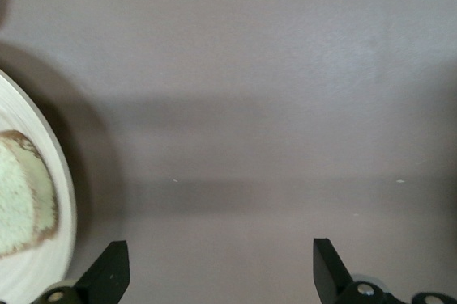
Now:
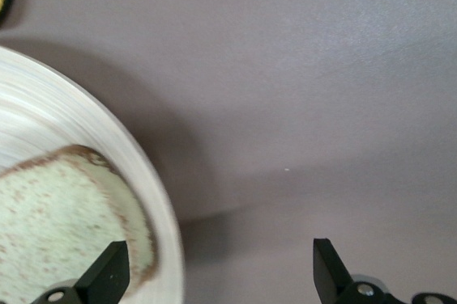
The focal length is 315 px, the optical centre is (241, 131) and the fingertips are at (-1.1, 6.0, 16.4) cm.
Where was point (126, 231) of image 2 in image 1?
[34, 200]
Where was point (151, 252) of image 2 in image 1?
[53, 219]
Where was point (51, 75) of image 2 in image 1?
out of view
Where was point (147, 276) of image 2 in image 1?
[47, 235]
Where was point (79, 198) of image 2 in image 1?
[7, 170]
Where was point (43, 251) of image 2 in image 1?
out of view
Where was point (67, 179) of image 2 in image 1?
[1, 155]
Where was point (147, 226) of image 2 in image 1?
[53, 200]
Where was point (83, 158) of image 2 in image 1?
[16, 143]
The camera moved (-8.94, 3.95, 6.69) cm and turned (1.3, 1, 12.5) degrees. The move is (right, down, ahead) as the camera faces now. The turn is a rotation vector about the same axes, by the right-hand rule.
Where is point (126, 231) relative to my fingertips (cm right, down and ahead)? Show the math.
Same point in image 1: (34, 200)
Lens distortion: small
Without the rotation = (34, 200) rotated by (-1.3, -1, -12.5) degrees = (46, 253)
Disparity in x = 46 - 126 = -80 px
Pixels from centre = 46 - 241 = -195 px
Depth = (focal length * move right - pixels from centre * move ahead) / disparity = (315 * (-8.94) - (-195) * 6.69) / (-80) = (-2816.1 - (-1304.55)) / (-80) = -1511.55 / (-80) = 18.9 cm
Right of the camera = (x - centre x) * depth / focal length = (126 - 241) * 18.9 / 315 = -6.9 cm
Down from the camera = (y - centre y) * depth / focal length = (231 - 131) * 18.9 / 315 = 6.0 cm
From the fingertips = (right, down, depth) - fingertips = (-6.9, 6.0, 18.9) - (-1.1, 6.0, 16.4) = (-5.8, 0.0, 2.5) cm
Between the fingers? no
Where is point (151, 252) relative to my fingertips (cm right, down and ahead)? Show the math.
Same point in image 1: (53, 219)
Lens distortion: small
Without the rotation = (53, 219) rotated by (-1.3, -1, -12.5) degrees = (69, 268)
Disparity in x = 69 - 151 = -82 px
Pixels from centre = 69 - 241 = -172 px
Depth = (focal length * move right - pixels from centre * move ahead) / disparity = (315 * (-8.94) - (-172) * 6.69) / (-82) = (-2816.1 - (-1150.68)) / (-82) = -1665.42 / (-82) = 20.3 cm
Right of the camera = (x - centre x) * depth / focal length = (151 - 241) * 20.3 / 315 = -5.8 cm
Down from the camera = (y - centre y) * depth / focal length = (252 - 131) * 20.3 / 315 = 7.8 cm
From the fingertips = (right, down, depth) - fingertips = (-5.8, 7.8, 20.3) - (-1.1, 6.0, 16.4) = (-4.7, 1.8, 3.9) cm
Between the fingers? no
